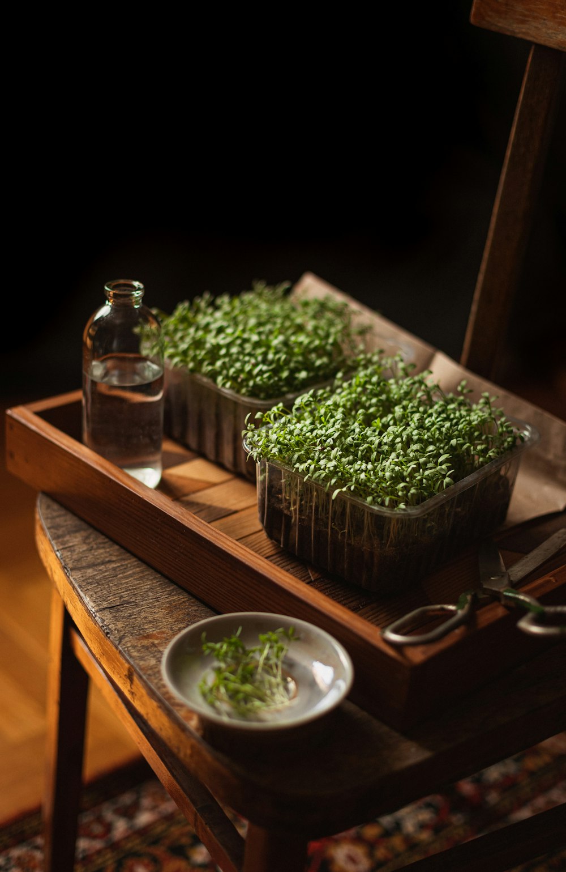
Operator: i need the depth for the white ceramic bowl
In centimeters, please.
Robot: About 67.2cm.
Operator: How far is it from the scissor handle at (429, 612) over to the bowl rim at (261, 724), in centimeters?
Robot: Around 12.7cm.
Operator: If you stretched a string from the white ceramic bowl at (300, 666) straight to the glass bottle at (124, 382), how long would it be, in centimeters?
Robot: Estimated: 26.6cm.
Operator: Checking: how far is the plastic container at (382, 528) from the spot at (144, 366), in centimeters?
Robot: 22.2cm
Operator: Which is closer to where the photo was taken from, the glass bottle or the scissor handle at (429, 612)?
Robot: The scissor handle is the nearer one.
